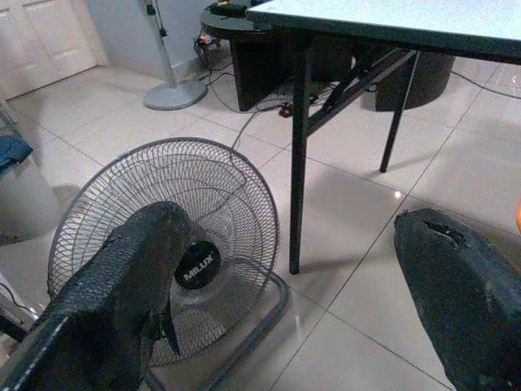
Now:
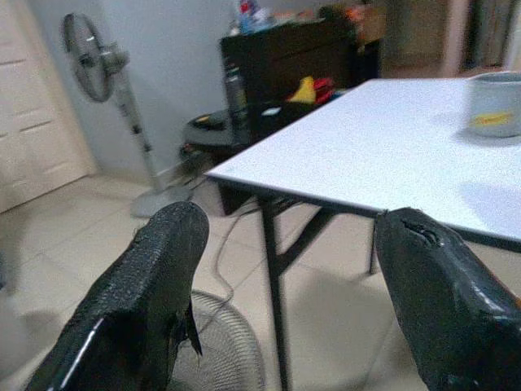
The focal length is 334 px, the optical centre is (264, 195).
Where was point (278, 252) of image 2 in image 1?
[305, 116]
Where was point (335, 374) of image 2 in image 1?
[340, 250]
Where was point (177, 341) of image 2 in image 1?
on the gripper
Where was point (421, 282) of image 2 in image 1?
on the gripper
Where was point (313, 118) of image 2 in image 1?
out of view
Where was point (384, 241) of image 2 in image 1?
on the gripper
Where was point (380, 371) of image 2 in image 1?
[381, 249]
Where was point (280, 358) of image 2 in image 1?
[295, 224]
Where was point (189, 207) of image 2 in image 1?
on the gripper
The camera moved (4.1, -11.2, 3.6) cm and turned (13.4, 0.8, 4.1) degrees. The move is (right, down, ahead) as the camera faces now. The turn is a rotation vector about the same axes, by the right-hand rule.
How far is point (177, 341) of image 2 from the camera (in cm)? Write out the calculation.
Same point in image 1: it moves with the camera, so can't triangulate
Depth by eye ≈ 7.8 cm
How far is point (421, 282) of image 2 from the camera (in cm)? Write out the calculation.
Same point in image 1: it moves with the camera, so can't triangulate
Depth by eye ≈ 7.4 cm
